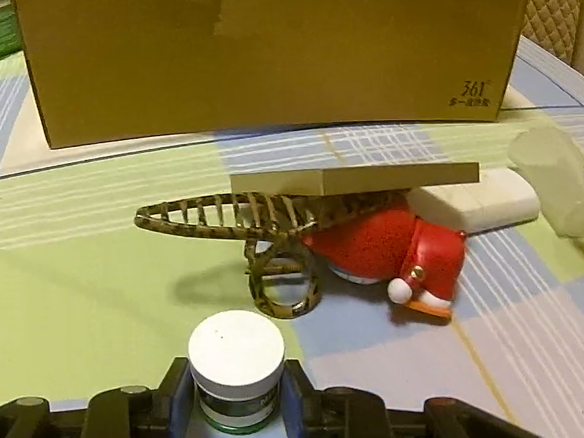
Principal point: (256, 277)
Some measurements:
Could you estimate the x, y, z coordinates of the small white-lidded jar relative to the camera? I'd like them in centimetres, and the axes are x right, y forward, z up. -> (-0.1, 14.2, -2.9)
